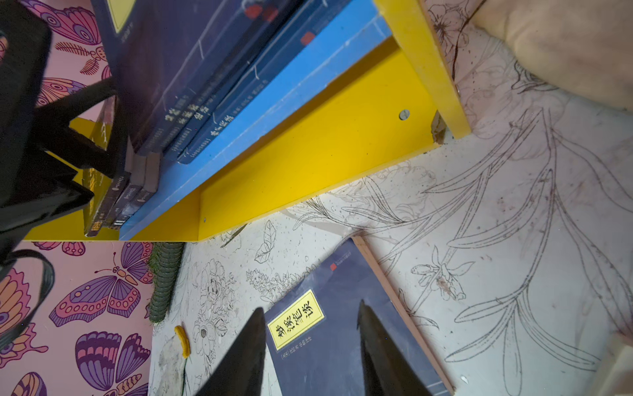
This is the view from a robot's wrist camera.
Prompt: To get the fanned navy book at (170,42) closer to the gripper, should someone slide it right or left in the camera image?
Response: right

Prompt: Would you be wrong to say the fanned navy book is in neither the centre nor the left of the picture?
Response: yes

